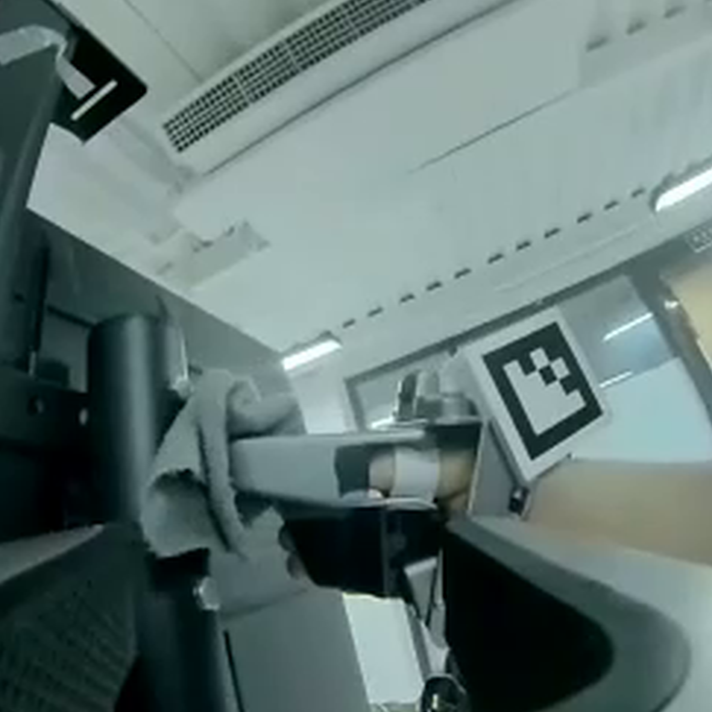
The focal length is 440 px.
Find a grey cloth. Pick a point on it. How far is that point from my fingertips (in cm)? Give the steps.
Where the fingertips would meet: at (325, 517), depth ≈ 11.0 cm
Grey cloth: at (194, 511), depth ≈ 17.0 cm
Forward = object depth − fingertip depth = 17.0 − 11.0 = 6.0 cm
Right of the fingertips ≈ -4.9 cm
Down from the fingertips ≈ 2.7 cm
Distance = √(forward² + right² + down²) = √(6.0² + (-4.9)² + 2.7²) = 8.2 cm
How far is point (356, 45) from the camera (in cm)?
120.9
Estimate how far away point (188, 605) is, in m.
0.155
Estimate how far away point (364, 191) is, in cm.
181.1
